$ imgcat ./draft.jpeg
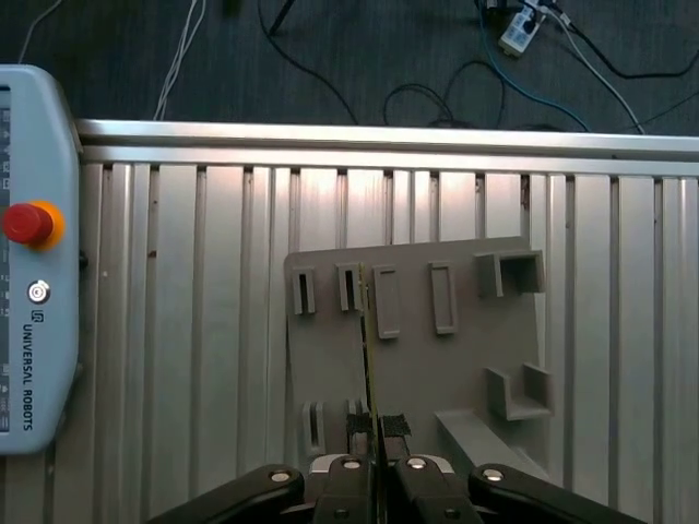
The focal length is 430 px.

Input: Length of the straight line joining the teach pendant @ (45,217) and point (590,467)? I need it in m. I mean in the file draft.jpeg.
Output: 0.477 m.
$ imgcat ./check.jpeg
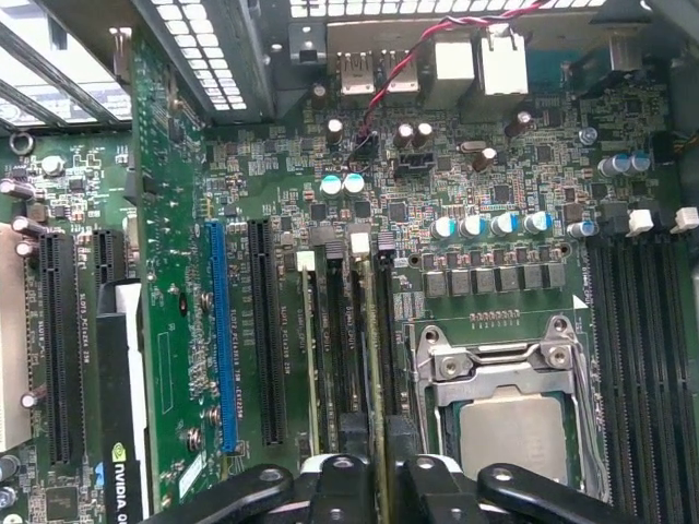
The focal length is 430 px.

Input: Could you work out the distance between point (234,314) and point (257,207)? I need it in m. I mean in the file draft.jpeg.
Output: 0.092 m.
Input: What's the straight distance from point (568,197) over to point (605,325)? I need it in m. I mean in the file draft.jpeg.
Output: 0.116 m.
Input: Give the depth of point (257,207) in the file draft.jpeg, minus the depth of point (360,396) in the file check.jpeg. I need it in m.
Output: 0.196 m.
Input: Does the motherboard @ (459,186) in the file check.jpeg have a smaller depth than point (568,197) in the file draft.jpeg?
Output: Yes.
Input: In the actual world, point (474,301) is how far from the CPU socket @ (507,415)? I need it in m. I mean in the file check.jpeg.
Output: 0.048 m.
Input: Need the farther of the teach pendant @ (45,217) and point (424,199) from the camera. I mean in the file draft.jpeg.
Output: Point (424,199).
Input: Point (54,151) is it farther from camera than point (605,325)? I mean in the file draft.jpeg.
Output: No.
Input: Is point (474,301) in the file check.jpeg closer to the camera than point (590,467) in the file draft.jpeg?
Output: Yes.
